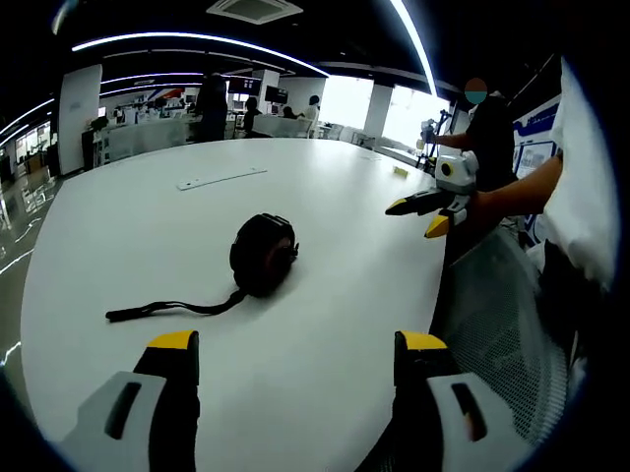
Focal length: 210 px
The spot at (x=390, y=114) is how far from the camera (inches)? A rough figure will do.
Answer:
186 in.
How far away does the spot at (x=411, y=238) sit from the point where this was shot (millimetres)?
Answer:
442 mm.
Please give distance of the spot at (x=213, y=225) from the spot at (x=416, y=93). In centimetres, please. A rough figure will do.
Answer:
634 cm.
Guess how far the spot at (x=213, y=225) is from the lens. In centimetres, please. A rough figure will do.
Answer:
34 cm.
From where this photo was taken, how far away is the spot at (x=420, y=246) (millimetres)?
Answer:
419 mm.
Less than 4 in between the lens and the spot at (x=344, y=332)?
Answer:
No.
